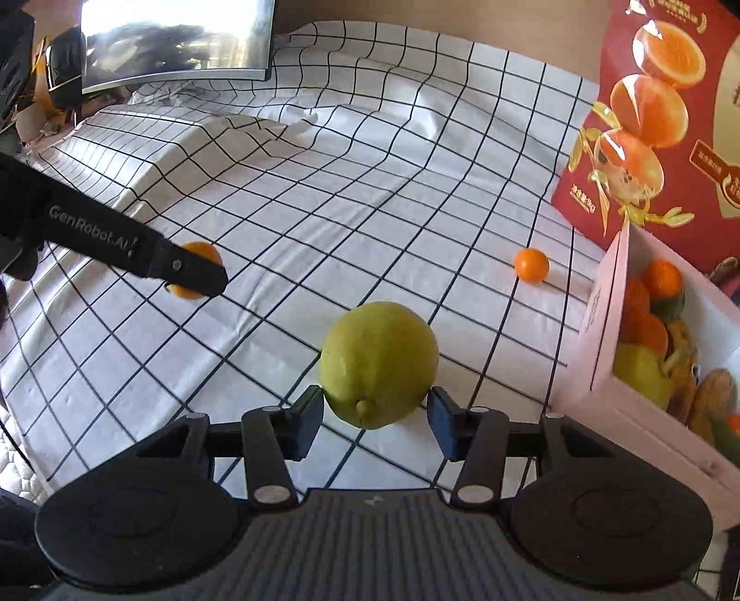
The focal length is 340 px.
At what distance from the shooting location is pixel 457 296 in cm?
25.2

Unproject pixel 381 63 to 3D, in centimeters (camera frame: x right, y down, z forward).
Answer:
(1.0, -32.8, 37.1)

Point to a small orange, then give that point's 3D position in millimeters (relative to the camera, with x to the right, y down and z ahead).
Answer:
(531,264), at (126, -37, 255)

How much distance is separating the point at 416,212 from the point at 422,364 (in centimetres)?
22.7

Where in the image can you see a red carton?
(670,115)

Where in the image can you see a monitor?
(175, 36)

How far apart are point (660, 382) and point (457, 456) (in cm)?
13.8

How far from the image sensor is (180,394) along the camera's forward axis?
0.595 feet

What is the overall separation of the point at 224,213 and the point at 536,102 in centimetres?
38.2

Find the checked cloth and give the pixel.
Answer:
(370, 184)

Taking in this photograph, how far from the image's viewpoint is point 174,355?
198 mm

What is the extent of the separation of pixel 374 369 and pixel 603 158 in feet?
1.095

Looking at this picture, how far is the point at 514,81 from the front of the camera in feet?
1.085

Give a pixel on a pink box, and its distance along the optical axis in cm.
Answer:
(596, 323), 19.4 cm

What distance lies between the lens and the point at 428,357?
12.9cm

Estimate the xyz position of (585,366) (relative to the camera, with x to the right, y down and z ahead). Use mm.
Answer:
(126, 33, 176)

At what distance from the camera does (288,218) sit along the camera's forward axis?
0.977ft

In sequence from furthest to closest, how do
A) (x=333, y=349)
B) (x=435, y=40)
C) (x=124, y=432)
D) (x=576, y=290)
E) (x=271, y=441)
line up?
(x=435, y=40) → (x=576, y=290) → (x=124, y=432) → (x=333, y=349) → (x=271, y=441)

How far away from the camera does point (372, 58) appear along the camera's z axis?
0.388 m

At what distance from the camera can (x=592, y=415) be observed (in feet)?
0.502

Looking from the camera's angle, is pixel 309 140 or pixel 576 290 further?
pixel 309 140

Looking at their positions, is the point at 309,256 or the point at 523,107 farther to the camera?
the point at 523,107

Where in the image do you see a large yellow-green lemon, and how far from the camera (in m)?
(379, 361), 0.120 m
